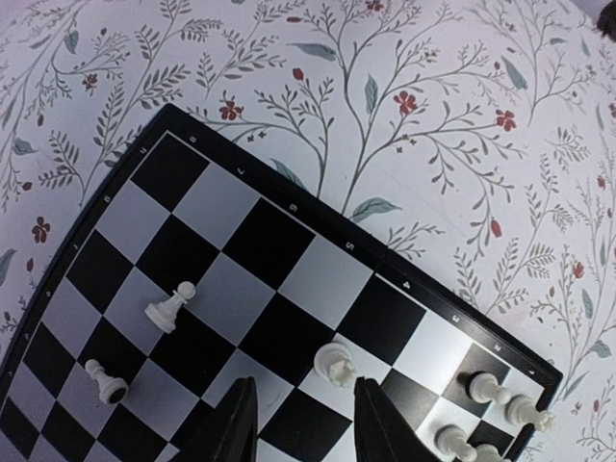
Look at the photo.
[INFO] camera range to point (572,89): 20.2 cm.
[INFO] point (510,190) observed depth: 17.8 cm.
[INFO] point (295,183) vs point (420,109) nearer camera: Point (295,183).
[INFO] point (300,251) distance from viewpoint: 14.9 cm.
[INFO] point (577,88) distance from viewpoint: 20.3 cm.
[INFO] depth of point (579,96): 20.1 cm.
